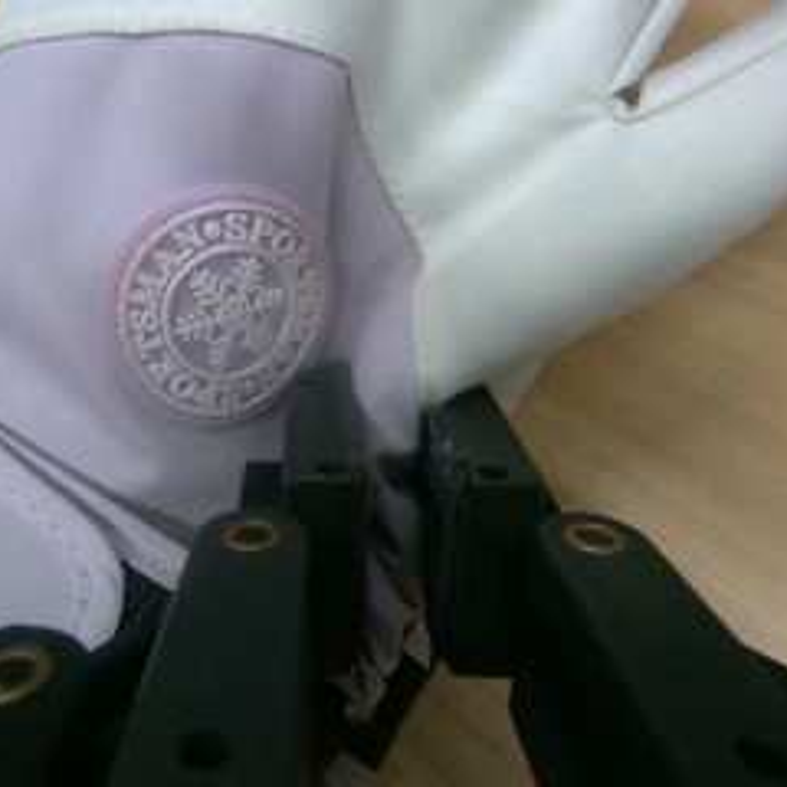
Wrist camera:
**dist the glove at (x=231, y=191) to the round snowflake badge at (x=227, y=270), in centimetres?**
They're about 1 centimeter apart.

**Give me the width of the round snowflake badge at (x=227, y=270), please. Use centimetres.**
I'd estimate 3 centimeters.

